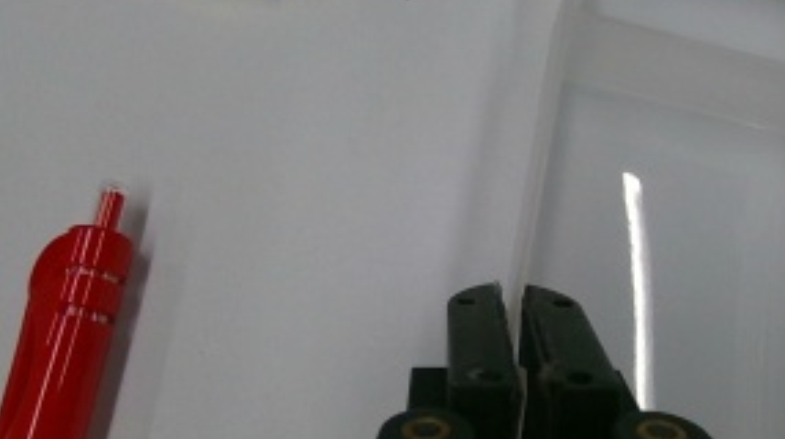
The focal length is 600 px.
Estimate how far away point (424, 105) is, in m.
0.14
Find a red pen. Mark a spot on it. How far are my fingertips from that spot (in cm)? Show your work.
Where the fingertips would meet: pixel (496, 325), depth ~ 11.2 cm
Red pen: pixel (83, 259), depth ~ 11.1 cm
Ahead = object depth - fingertip depth = 11.1 - 11.2 = -0.1 cm
Right of the fingertips ~ -7.7 cm
Down from the fingertips ~ -1.2 cm
Straight-line distance = sqrt(ahead**2 + right**2 + down**2) = sqrt((-0.1)**2 + (-7.7)**2 + (-1.2)**2) = 7.8 cm
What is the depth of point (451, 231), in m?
0.13
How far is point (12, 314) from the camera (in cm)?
11.7
